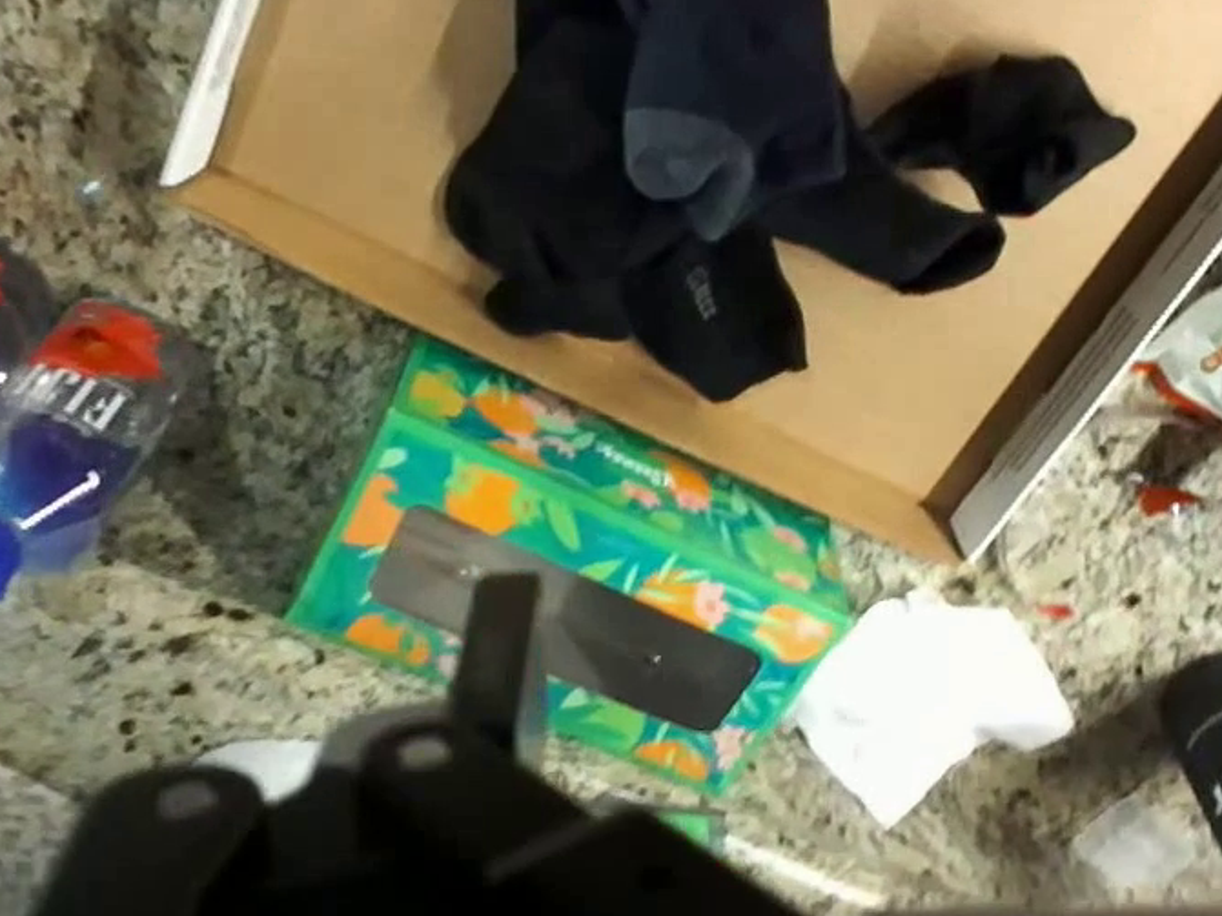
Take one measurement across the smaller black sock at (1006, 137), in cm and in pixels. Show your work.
Physical size ≈ 6.5 cm
Opposite edges: (960, 73), (1051, 200)
Apparent size = √((1051 - 960)² + (200 - 73)²) = 156 px
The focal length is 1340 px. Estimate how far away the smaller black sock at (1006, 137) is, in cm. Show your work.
Distance = focal length · physical size / apparent size = 1340 · 6.5 / 156 = 55.8 cm
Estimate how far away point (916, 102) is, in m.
0.551
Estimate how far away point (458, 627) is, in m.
0.592
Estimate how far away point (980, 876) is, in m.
0.736
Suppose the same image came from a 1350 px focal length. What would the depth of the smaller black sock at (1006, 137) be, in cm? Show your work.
Distance = focal length · physical size / apparent size = 1350 · 6.5 / 156 = 56.2 cm
